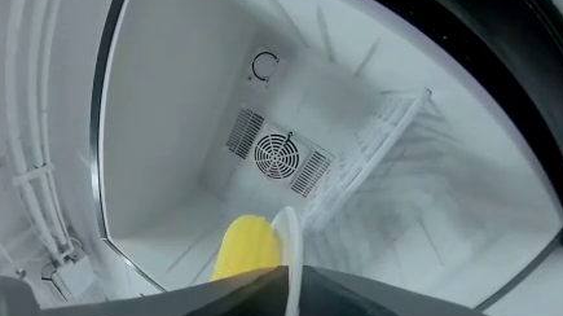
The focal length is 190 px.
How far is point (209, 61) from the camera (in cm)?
23.0
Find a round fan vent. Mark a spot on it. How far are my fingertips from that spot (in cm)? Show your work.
Where the fingertips would meet: pixel (281, 260), depth ≈ 10.7 cm
Round fan vent: pixel (276, 153), depth ≈ 33.8 cm
Forward = object depth - fingertip depth = 33.8 - 10.7 = 23.1 cm
Right of the fingertips ≈ -2.3 cm
Down from the fingertips ≈ -7.9 cm
Total distance = √(forward² + right² + down²) = √(23.1² + (-2.3)² + (-7.9)²) = 24.5 cm
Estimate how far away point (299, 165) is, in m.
0.338
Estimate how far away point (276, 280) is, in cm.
9.4
